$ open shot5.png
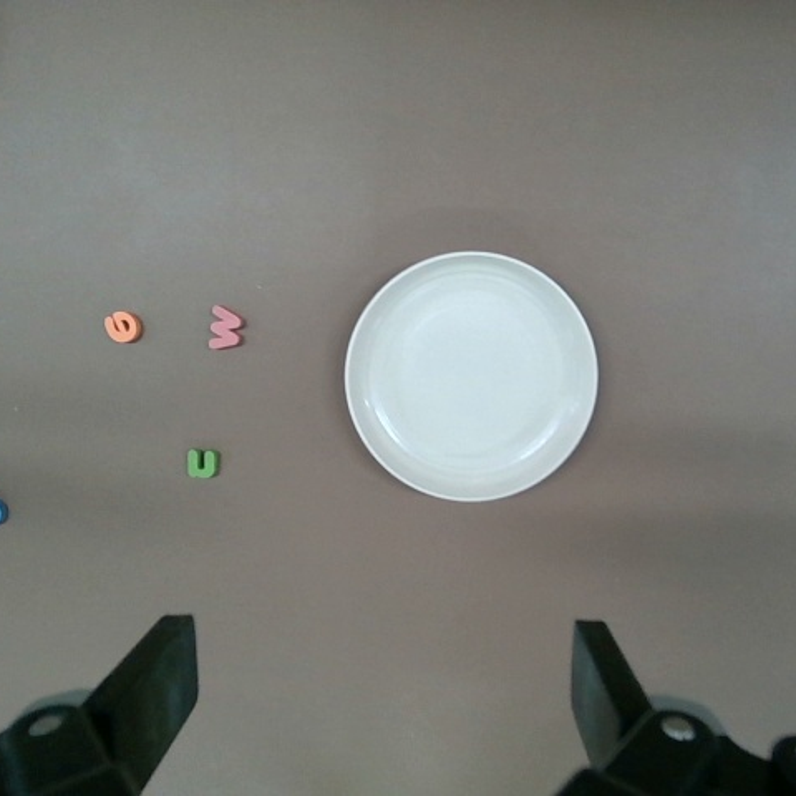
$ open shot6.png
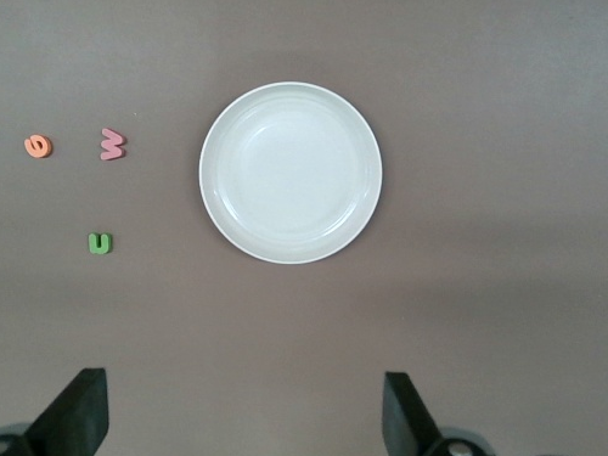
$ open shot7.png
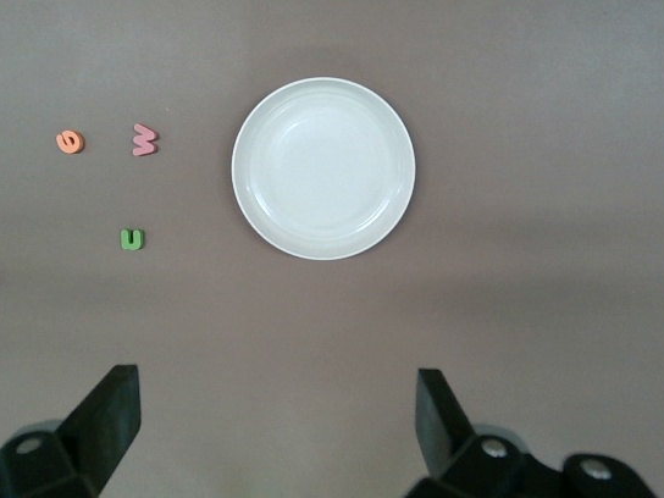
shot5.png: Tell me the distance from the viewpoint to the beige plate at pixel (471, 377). Roughly 52.3 cm.
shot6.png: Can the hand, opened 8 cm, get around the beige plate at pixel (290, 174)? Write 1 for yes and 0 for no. 0
